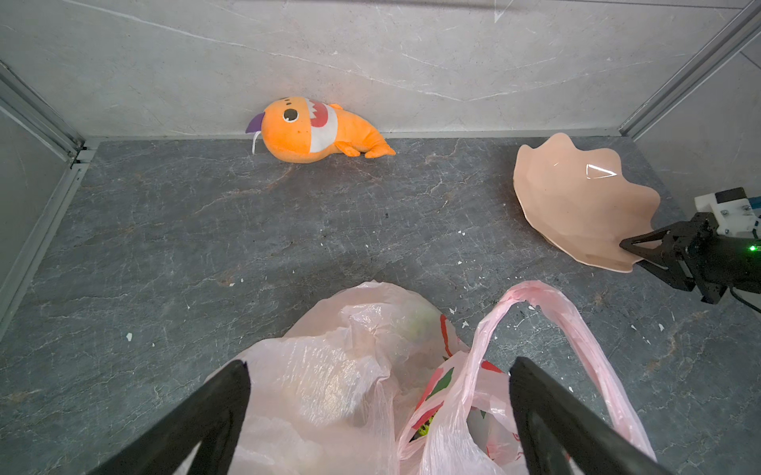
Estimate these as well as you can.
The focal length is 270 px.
1. How far must I push the gripper forward so the fingertips line up with the plastic bag located at [371, 365]?
A: 10.3 centimeters B: 7.3 centimeters C: 14.4 centimeters
A
